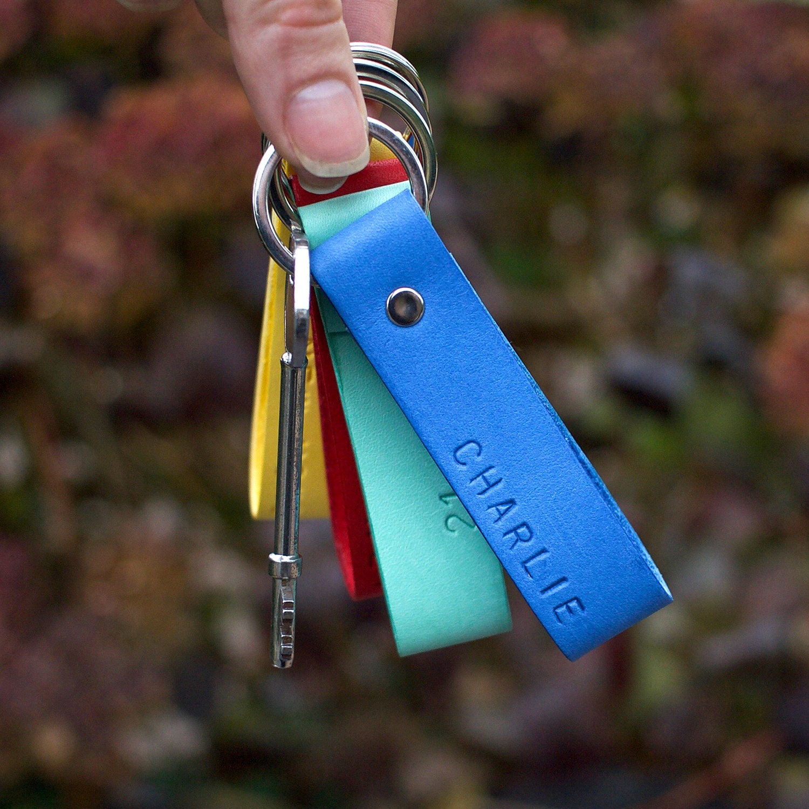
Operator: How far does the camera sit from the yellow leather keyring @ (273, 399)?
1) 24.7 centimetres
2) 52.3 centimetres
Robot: 1
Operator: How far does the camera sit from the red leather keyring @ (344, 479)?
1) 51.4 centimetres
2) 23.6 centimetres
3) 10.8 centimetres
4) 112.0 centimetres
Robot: 2
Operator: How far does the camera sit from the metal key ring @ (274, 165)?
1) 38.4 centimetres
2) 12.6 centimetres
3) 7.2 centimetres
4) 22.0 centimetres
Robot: 4
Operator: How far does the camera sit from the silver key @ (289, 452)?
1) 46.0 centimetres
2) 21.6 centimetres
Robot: 2
